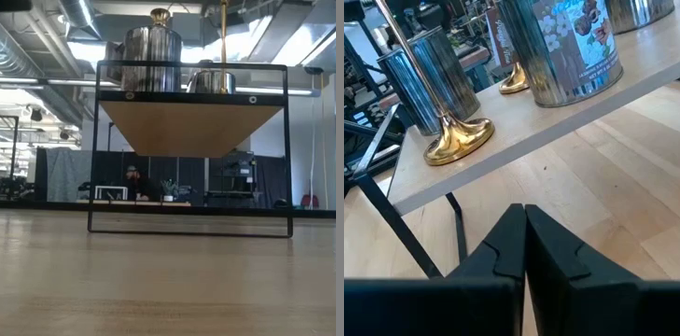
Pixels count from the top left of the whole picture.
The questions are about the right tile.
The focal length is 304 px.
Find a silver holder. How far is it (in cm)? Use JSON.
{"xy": [579, 46], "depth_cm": 21.1}
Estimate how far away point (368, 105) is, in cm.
202.2
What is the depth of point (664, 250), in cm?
26.2
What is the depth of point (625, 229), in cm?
30.0
